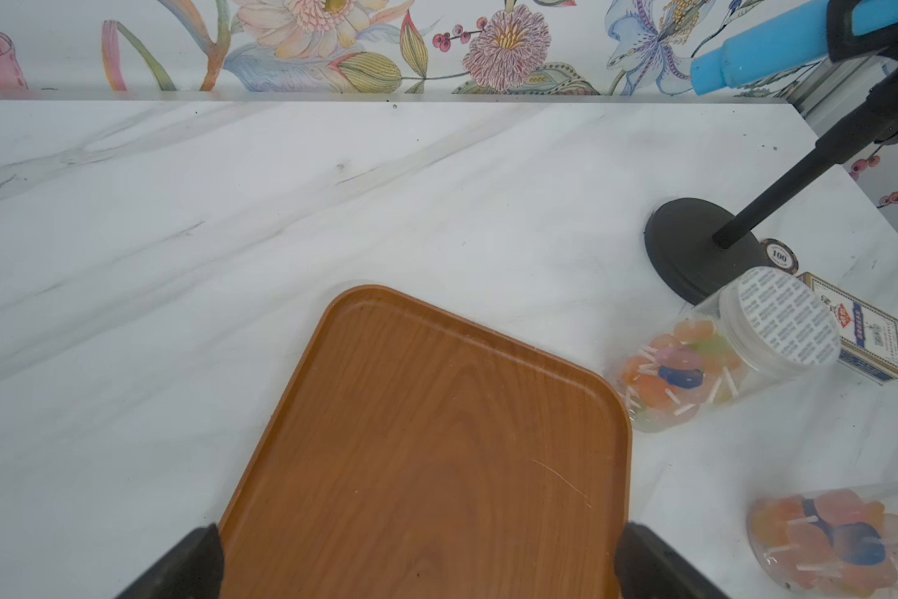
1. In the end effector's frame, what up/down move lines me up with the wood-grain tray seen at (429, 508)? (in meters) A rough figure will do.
down: 0.12
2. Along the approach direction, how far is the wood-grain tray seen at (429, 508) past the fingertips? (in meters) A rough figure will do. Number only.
0.11
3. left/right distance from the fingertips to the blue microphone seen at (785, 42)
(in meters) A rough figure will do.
right: 0.23
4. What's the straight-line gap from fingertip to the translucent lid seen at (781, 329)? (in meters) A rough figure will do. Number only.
0.21
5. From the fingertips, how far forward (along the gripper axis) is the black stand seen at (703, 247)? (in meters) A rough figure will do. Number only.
0.29
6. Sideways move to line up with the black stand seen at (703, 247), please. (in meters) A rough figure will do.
right: 0.25
